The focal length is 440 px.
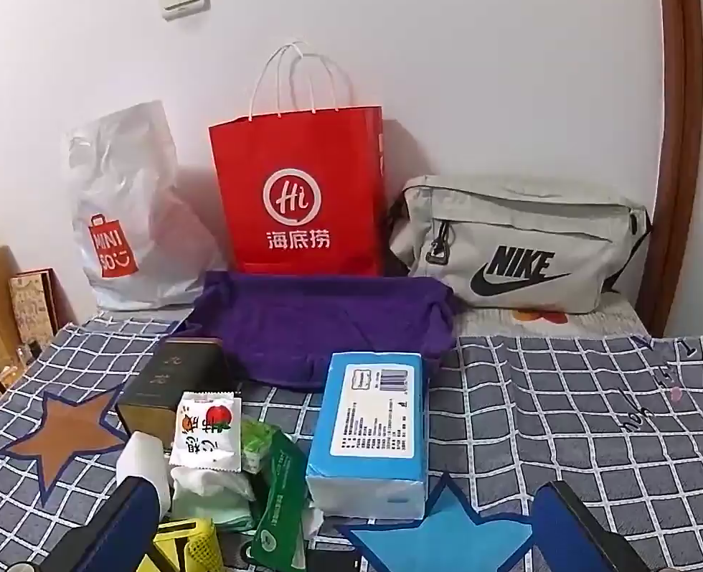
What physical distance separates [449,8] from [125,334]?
2.294 ft

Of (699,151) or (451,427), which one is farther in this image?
(699,151)

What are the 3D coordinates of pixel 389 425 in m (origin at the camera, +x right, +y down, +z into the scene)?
(0.031, 0.111, 0.340)

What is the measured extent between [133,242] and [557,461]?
0.602 meters

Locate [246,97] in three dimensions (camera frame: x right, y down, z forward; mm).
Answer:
(-171, -318, 677)

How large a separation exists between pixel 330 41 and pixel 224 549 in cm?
68.1

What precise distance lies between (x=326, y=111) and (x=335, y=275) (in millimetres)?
238

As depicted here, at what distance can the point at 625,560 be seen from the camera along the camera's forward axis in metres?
0.061

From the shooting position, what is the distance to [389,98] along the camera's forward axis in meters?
0.650

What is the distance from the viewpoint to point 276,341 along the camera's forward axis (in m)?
0.559

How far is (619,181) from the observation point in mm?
637

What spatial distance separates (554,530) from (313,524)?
0.272 m

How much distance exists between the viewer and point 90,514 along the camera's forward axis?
0.316 metres

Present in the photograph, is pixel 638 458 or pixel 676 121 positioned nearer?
pixel 638 458

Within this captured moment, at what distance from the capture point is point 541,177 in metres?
0.661

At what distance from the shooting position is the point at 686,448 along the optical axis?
0.331 metres

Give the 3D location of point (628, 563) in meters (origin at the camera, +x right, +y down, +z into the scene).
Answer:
(0.054, 0.050, 0.059)

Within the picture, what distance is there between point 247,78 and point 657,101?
0.677 meters

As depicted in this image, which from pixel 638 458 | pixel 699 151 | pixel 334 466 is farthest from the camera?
pixel 699 151

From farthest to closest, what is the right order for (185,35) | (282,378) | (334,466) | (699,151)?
(185,35) → (699,151) → (282,378) → (334,466)

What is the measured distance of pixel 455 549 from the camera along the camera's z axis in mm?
282

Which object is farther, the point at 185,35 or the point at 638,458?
the point at 185,35

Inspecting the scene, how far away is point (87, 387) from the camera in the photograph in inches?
19.66
